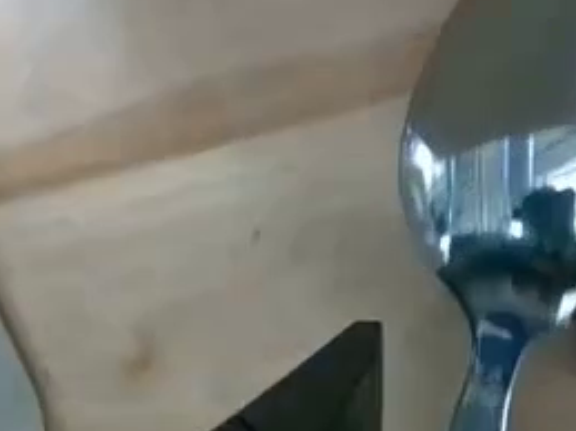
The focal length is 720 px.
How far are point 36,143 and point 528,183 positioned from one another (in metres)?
0.093

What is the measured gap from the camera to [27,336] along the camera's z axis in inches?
5.60

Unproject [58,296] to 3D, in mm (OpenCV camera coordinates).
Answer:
(-40, 15, 139)

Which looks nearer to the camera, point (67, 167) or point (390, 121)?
point (390, 121)

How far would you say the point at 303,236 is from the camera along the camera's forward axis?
11.7 cm

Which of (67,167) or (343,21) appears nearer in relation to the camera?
(343,21)

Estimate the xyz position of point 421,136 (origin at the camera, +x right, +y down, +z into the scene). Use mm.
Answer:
(18, -11, 95)

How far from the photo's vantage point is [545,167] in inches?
3.34

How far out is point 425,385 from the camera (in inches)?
4.15

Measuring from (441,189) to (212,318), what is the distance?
51 millimetres

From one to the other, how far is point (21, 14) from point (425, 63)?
81 mm

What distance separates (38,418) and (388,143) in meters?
0.082

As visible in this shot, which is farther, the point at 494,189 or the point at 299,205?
the point at 299,205

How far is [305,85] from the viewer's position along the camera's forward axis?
0.116 metres

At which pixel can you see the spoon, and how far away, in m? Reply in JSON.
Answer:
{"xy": [557, 323], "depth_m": 0.087}

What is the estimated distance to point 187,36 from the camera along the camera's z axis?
12.7 cm

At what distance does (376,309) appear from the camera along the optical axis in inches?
4.32

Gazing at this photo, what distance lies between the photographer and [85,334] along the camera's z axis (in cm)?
13.7
